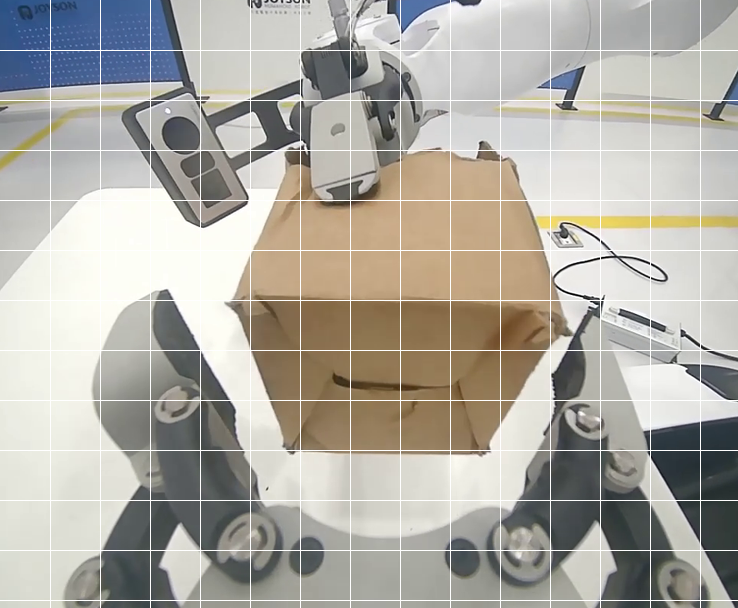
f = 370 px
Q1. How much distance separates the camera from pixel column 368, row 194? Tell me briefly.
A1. About 11.2 centimeters from the camera.

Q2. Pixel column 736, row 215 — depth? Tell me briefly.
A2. About 169.5 centimeters from the camera.

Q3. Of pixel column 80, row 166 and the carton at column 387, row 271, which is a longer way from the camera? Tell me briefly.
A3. Looks like pixel column 80, row 166.

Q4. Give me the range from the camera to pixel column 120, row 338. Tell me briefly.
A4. The camera is 9.0 centimeters from pixel column 120, row 338.

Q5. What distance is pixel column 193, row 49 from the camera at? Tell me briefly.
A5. Its depth is about 242.2 centimeters.

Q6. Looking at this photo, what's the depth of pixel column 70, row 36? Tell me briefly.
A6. The depth is 229.1 centimeters.

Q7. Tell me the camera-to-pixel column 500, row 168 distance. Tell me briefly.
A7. 12.0 centimeters, roughly.

